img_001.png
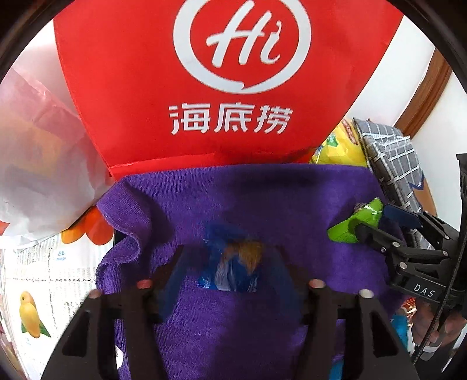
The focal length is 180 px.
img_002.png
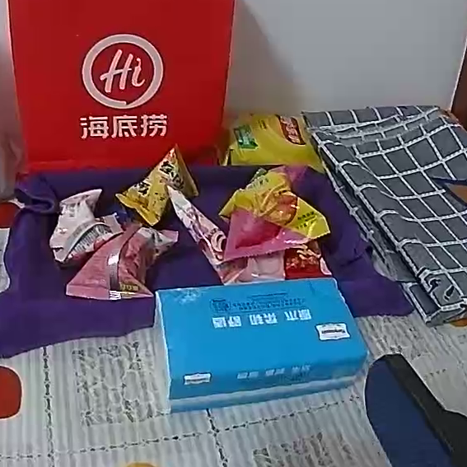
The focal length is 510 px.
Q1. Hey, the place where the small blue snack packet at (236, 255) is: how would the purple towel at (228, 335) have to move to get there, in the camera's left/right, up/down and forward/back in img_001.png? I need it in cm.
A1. right: 0.7, up: 7.2 and forward: 1.7

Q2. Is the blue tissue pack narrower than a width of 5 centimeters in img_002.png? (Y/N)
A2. N

